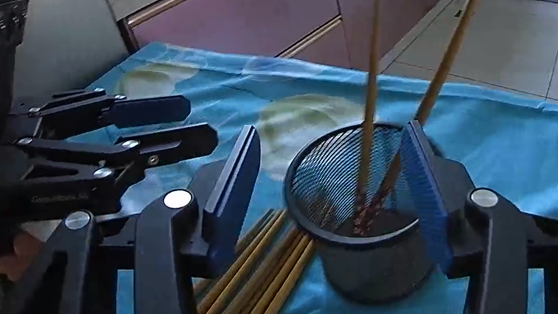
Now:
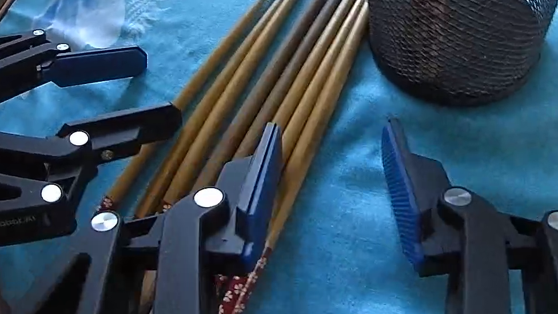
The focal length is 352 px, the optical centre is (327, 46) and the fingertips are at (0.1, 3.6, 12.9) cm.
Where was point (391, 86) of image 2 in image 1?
[331, 289]
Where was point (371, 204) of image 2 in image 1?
out of view
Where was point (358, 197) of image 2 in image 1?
out of view
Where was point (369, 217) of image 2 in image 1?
out of view
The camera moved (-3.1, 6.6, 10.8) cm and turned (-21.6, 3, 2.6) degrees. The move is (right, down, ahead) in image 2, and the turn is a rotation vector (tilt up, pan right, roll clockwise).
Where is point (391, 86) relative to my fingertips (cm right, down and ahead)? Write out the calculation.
In image 1: (331, 289)
Lens distortion: significant, but it mostly cancels in the depth
Without the rotation = (331, 289) rotated by (21.6, -3, -2.6) degrees = (320, 127)
Disparity in x = 320 - 391 = -71 px
Pixels from centre = 320 - 327 = -7 px
Depth = (focal length × move right - pixels from centre × move ahead) / disparity = (352 × (-3.1) - (-7) × 10.8) / (-71) = (-1091.2 - (-75.6)) / (-71) = -1015.6 / (-71) = 14.3 cm
Right of the camera = (x - centre x) × depth / focal length = (391 - 327) × 14.3 / 352 = 2.6 cm
Down from the camera = (y - centre y) × depth / focal length = (86 - 46) × 14.3 / 352 = 1.6 cm
Offset = (right, down, depth) - fingertips = (2.6, 1.6, 14.3) - (0.1, 3.6, 12.9) = (2.5, -2.0, 1.4) cm
Between the fingers? no
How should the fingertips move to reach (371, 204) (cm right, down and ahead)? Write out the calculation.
In image 1: out of view, so can't triangulate
Depth by eye ≈ 11.6 cm
Right of the camera ≈ 1.5 cm
Down from the camera ≈ 5.6 cm
Offset = (right, down, depth) - fingertips = (1.5, 5.6, 11.6) - (0.1, 3.6, 12.9) = (1.4, 2.0, -1.3) cm
Between the fingers? maybe
